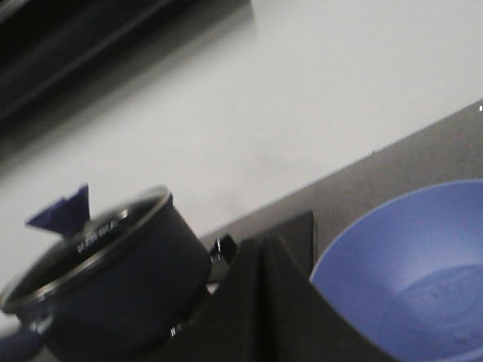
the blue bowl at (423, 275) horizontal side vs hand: Right.
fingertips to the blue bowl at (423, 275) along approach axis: 144 millimetres.
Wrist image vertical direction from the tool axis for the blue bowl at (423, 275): Down.
